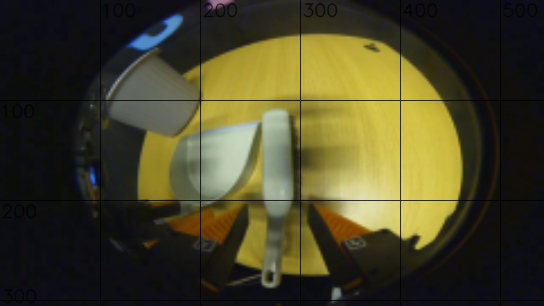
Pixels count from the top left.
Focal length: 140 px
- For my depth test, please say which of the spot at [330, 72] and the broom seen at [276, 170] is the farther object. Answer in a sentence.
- Ranking the spot at [330, 72] and the broom seen at [276, 170] by depth, the farther comes out as the spot at [330, 72].
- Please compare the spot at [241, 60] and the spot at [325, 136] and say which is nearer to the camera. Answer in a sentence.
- When the spot at [241, 60] and the spot at [325, 136] are compared by distance to the camera, the closer is the spot at [325, 136].
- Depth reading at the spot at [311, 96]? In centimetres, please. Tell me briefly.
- The depth of the spot at [311, 96] is 21.9 centimeters.
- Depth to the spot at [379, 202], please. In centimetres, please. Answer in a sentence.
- Looking through the camera, the spot at [379, 202] is about 15.3 centimeters away.
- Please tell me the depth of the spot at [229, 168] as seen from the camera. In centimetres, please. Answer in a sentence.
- The distance from the camera to the spot at [229, 168] is 22.8 centimeters.
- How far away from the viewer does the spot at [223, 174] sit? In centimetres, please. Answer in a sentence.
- From the lens, the spot at [223, 174] is about 22.9 centimeters away.
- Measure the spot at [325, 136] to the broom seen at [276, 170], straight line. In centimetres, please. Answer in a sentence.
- The 3D distance between the spot at [325, 136] and the broom seen at [276, 170] comes to 10.5 centimeters.
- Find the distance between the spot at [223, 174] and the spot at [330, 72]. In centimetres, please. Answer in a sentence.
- The estimated distance from the spot at [330, 72] to the spot at [223, 174] is 31.4 centimeters.
